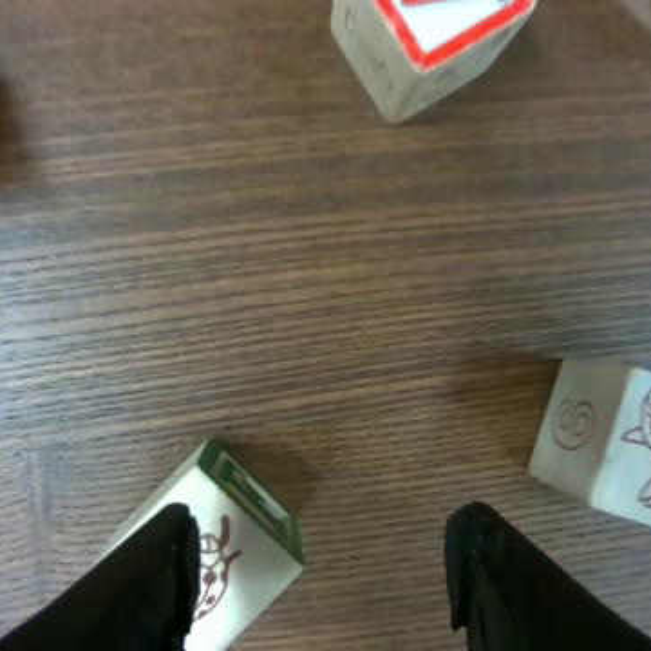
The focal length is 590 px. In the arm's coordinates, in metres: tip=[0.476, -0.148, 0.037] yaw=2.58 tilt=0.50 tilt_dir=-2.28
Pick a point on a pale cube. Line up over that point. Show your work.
Pale cube: at (642, 434)
Where the gripper would land: (314, 471)
Error right in the image ≈ 0.065 m
Error up in the image ≈ 0.014 m
Image right, in the arm's axes = (cos(yaw), sin(yaw)) = (cos(2.58), sin(2.58)) = (-0.846, 0.533)
Image up, in the arm's axes = (-sin(yaw), cos(yaw)) = (-0.533, -0.846)
Move = error right * image right + error up * image up = 0.065 * (-0.846, 0.533) + 0.014 * (-0.533, -0.846) = (-0.062, 0.023) m
Goal = tip + move = (0.476, -0.148) + (-0.062, 0.023) = (0.414, -0.125) m
Length of the move = sqrt((-0.062)^2 + 0.023^2) = 0.066 m
Lined up before the move (within 0.02 m)? 0.066 >= 0.02, so no
